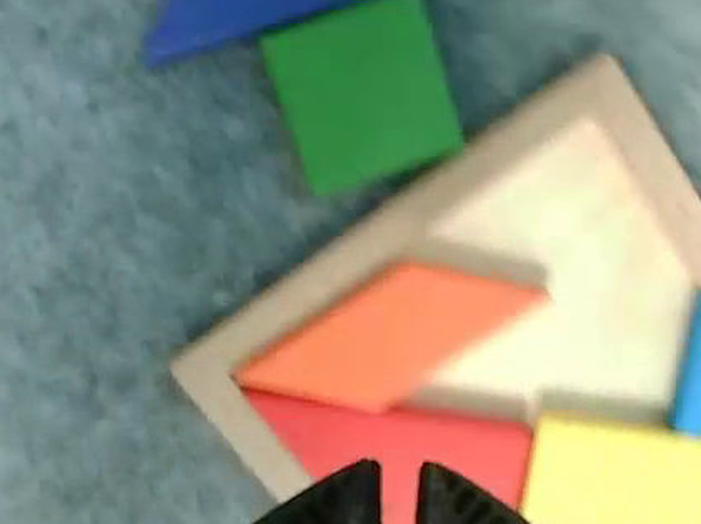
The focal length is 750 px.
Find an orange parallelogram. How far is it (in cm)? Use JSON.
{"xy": [392, 333], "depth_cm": 17.2}
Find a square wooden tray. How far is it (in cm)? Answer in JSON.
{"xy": [388, 212], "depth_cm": 16.7}
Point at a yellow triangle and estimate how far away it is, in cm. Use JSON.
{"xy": [641, 493], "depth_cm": 18.4}
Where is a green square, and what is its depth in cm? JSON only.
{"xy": [360, 90], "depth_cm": 16.2}
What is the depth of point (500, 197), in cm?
17.4
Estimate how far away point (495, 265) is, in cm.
17.7
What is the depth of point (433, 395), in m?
0.181
